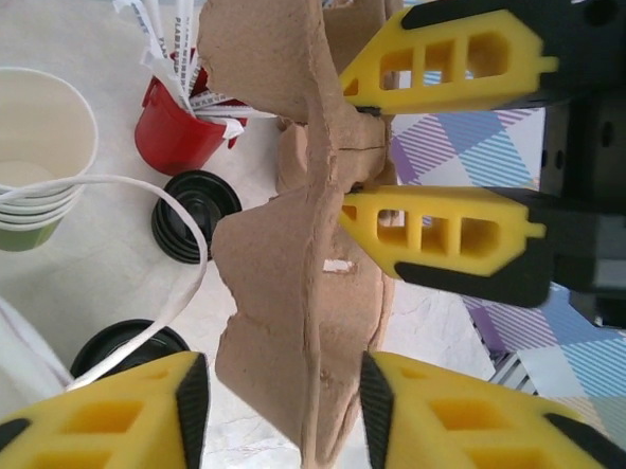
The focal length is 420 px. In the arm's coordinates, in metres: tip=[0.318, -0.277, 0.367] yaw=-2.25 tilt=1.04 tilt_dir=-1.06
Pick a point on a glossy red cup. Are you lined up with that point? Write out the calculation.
Glossy red cup: pixel (165, 136)
Going straight down, the gripper lands at: (64, 415)
Gap right in the image ≈ 0.032 m
Gap up in the image ≈ 0.263 m
Image right, in the arm's axes = (cos(yaw), sin(yaw)) = (cos(-2.25), sin(-2.25)) = (-0.628, -0.778)
Image up, in the arm's axes = (-sin(yaw), cos(yaw)) = (0.778, -0.628)
Move = gap right × image right + gap up × image up = 0.032 × (-0.628, -0.778) + 0.263 × (0.778, -0.628) = (0.185, -0.190) m
Target = tip + move = (0.318, -0.277) + (0.185, -0.190) = (0.503, -0.467) m
Distance to move = √(0.185² + (-0.190)²) = 0.265 m
Lined up (within 0.02 m)? 0.265 ≥ 0.02, so no
